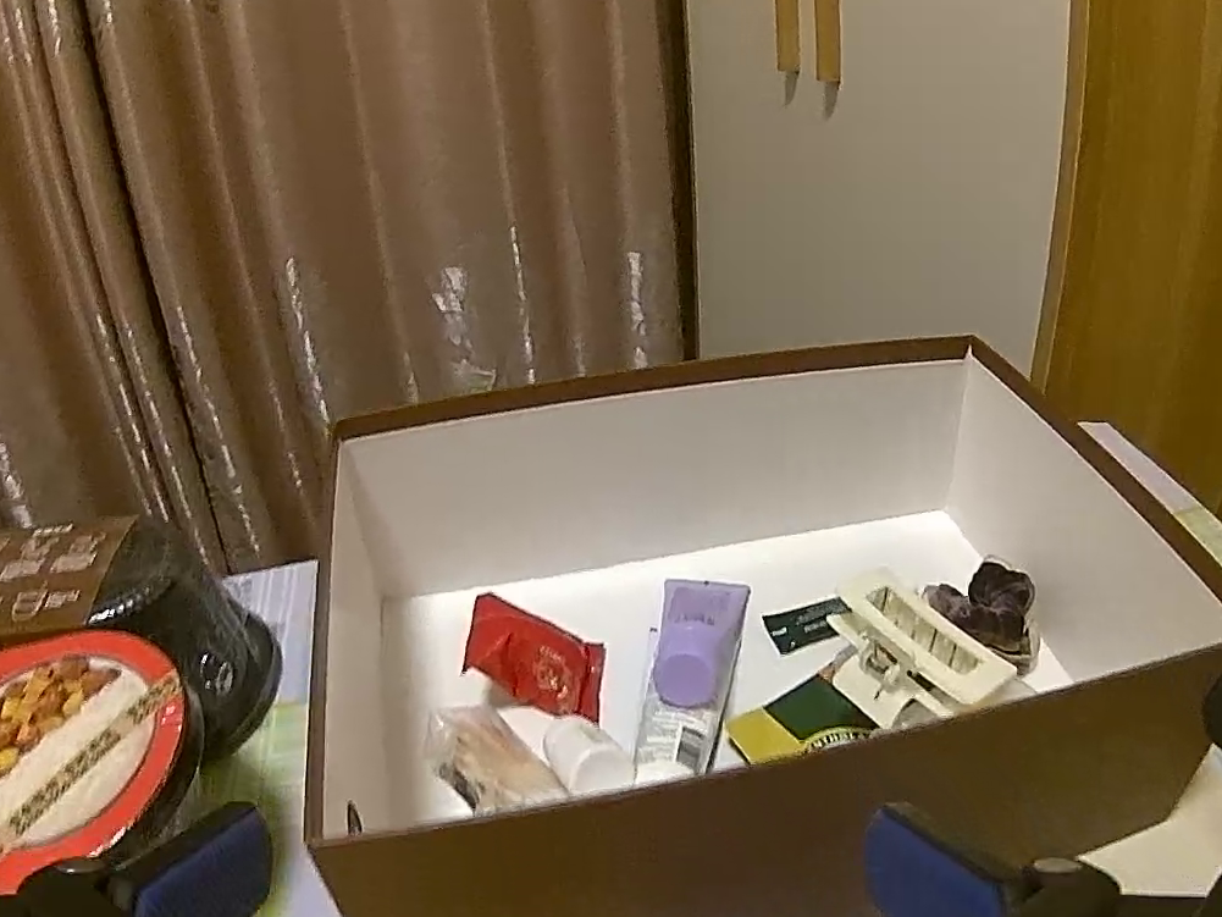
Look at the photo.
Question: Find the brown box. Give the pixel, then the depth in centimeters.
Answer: (712, 887), 27.9 centimeters

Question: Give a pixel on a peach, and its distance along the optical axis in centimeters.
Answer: Not in this picture

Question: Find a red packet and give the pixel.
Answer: (530, 655)

